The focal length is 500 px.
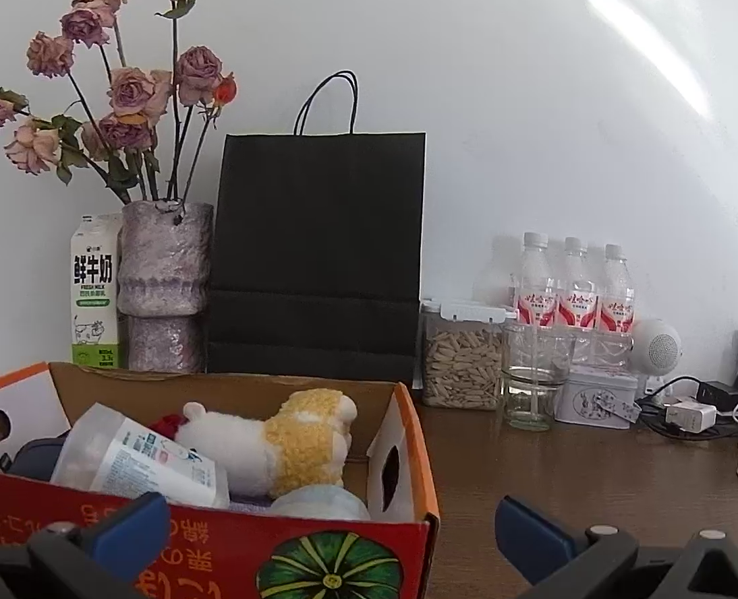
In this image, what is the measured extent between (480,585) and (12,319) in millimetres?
881

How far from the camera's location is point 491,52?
67.7 cm

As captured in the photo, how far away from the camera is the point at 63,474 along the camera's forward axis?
7.60 inches

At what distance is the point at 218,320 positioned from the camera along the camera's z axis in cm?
60.6

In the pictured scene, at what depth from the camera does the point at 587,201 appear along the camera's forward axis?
0.68m

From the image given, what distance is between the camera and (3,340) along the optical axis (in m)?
0.75

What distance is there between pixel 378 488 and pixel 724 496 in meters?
0.33

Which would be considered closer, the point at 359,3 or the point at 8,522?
the point at 8,522

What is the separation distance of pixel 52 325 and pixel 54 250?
13.0 cm

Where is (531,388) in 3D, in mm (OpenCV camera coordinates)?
(190, 99, 559)

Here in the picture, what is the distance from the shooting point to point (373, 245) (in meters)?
0.59

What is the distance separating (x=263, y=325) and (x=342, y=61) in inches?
16.06

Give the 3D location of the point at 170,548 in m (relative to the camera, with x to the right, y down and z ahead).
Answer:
(-0.082, 0.101, 0.177)

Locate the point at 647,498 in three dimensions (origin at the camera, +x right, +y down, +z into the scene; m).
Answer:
(0.244, 0.159, 0.358)

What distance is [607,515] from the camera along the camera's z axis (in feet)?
1.08

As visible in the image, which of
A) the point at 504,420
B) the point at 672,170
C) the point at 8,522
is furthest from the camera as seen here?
the point at 672,170

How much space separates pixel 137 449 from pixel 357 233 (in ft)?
1.39

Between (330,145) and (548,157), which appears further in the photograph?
(548,157)

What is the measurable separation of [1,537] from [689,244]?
2.879 ft

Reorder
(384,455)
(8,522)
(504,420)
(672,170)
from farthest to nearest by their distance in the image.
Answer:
(672,170) > (504,420) > (384,455) > (8,522)

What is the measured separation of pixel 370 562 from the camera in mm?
177

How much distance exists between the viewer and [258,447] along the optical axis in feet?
1.01

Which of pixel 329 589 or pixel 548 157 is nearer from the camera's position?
pixel 329 589
